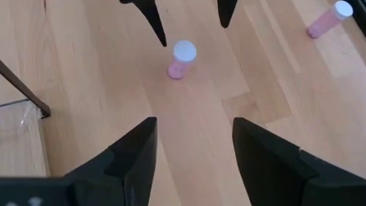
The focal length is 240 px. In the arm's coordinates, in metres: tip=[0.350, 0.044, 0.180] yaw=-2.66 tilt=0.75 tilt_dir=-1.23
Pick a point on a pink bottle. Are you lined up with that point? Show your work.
Pink bottle: pixel (181, 62)
Spot straight below the gripper: (157, 167)
Error right in the image: about 0.019 m
Error up in the image: about 0.110 m
Image right, in the arm's axes = (cos(yaw), sin(yaw)) = (cos(-2.66), sin(-2.66)) = (-0.886, -0.463)
Image up, in the arm's axes = (-sin(yaw), cos(yaw)) = (0.463, -0.886)
Move = error right * image right + error up * image up = 0.019 * (-0.886, -0.463) + 0.110 * (0.463, -0.886) = (0.034, -0.106) m
New position = tip + move = (0.350, 0.044) + (0.034, -0.106) = (0.384, -0.062) m
Distance to move = sqrt(0.034^2 + (-0.106)^2) = 0.111 m
Lined up (within 0.02 m)? 0.111 >= 0.02, so no
